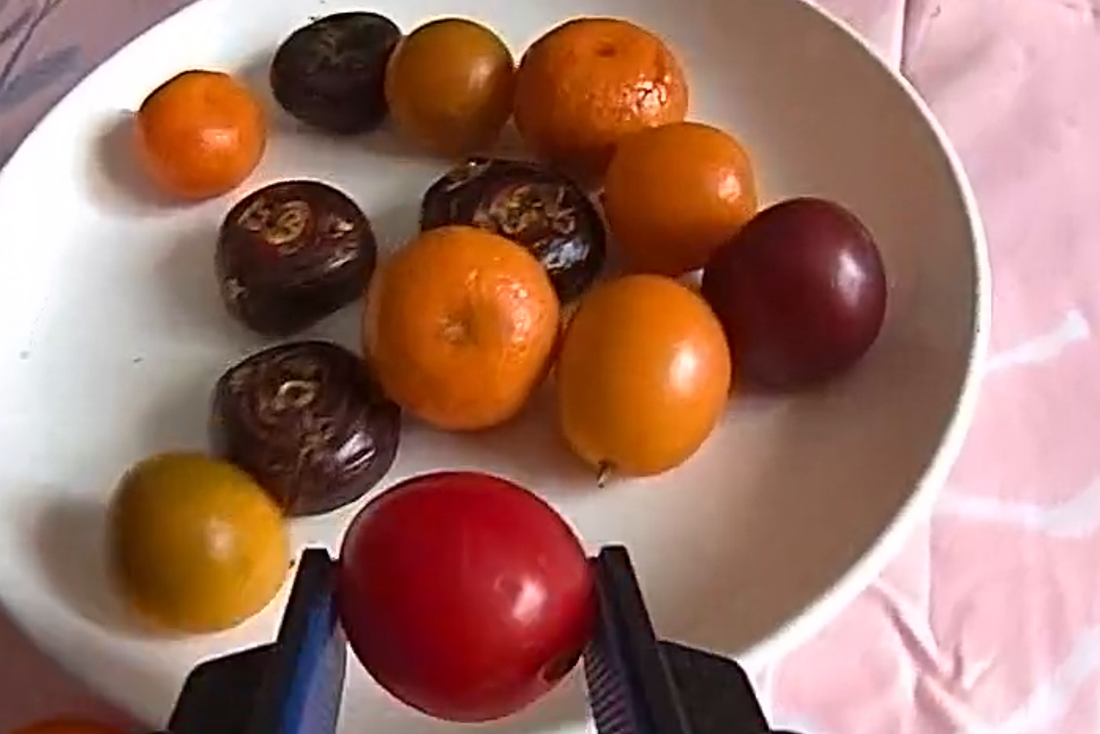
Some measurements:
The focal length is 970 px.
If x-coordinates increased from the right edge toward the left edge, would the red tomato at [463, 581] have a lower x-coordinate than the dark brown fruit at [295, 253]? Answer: yes
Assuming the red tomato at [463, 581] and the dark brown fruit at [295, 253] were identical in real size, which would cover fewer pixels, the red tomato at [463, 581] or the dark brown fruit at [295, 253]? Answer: the dark brown fruit
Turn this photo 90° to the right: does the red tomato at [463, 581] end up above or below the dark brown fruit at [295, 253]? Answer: below
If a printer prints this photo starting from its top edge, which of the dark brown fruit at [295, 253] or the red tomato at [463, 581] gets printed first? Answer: the dark brown fruit
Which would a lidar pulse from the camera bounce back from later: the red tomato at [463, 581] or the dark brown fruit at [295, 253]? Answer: the dark brown fruit
